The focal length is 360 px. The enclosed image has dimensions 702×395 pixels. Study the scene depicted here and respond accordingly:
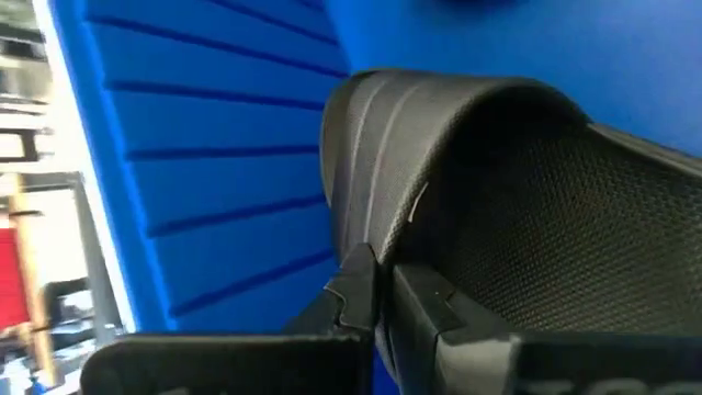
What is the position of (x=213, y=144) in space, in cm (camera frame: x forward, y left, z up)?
(16.6, 6.6, 2.7)

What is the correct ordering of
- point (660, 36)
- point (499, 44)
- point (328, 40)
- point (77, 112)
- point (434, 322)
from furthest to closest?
1. point (328, 40)
2. point (499, 44)
3. point (660, 36)
4. point (77, 112)
5. point (434, 322)

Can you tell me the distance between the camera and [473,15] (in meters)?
0.230

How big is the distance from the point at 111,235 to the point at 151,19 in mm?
103

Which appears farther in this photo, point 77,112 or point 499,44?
point 499,44

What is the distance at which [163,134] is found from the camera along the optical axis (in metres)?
0.149

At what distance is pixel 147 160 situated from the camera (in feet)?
0.458

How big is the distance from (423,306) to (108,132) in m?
0.133

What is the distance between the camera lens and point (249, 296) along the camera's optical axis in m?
0.153

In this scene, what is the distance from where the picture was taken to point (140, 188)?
0.134 meters

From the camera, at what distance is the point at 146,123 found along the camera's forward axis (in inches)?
5.69

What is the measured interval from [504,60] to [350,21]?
4.99 inches

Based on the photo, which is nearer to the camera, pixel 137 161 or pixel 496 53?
pixel 137 161

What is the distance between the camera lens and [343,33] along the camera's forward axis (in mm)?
285

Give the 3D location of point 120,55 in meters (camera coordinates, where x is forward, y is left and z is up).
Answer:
(0.145, 0.096, 0.060)

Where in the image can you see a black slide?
(516,209)

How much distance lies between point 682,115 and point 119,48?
0.870 ft

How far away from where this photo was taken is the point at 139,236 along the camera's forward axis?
0.129 metres
